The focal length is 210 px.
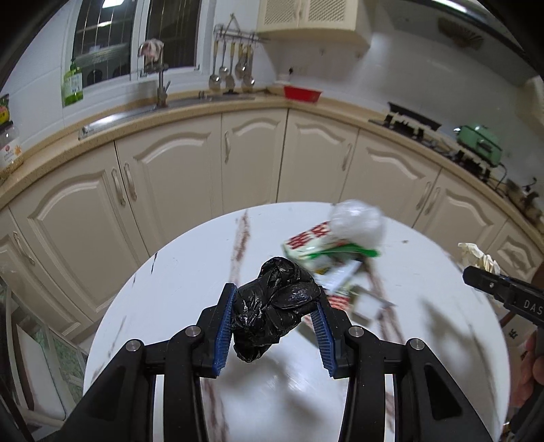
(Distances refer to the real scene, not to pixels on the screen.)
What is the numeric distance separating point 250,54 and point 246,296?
1.71 metres

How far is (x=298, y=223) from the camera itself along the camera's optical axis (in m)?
0.33

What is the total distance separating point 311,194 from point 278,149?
1.020ft

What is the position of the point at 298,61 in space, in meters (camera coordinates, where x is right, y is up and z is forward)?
(0.196, 1.398, 1.279)

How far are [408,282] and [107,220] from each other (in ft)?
2.77

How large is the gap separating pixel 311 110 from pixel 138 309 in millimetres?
1053

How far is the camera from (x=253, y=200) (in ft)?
3.93

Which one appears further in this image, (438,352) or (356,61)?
(356,61)

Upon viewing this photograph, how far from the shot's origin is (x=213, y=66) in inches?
41.28

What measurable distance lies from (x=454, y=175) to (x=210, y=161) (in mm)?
1005

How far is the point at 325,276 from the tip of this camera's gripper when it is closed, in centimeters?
11.2

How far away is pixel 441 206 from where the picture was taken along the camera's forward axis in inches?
28.09

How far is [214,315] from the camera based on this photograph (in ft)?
0.30

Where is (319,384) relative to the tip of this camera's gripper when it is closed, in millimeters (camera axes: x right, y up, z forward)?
(42, -94, 28)

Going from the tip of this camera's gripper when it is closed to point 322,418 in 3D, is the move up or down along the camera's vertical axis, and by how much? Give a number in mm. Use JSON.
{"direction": "down", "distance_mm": 116}

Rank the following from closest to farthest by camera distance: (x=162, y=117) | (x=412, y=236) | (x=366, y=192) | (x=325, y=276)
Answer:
(x=325, y=276) < (x=412, y=236) < (x=162, y=117) < (x=366, y=192)

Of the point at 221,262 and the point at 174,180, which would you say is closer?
the point at 221,262

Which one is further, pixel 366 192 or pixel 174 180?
pixel 366 192

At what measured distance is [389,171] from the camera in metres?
0.82

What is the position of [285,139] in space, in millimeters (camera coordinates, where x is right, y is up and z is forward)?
(68, 545, 1108)

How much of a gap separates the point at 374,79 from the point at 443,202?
3.127ft

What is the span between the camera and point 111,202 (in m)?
0.58

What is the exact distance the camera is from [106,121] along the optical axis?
2.023ft

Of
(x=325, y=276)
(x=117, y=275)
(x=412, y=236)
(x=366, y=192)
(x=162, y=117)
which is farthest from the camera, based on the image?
(x=366, y=192)

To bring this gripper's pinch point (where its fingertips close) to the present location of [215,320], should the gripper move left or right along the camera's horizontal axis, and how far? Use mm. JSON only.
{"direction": "left", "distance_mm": 25}

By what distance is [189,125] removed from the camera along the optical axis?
2.194 ft

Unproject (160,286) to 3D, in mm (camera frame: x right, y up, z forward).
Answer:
(-127, -53, 219)
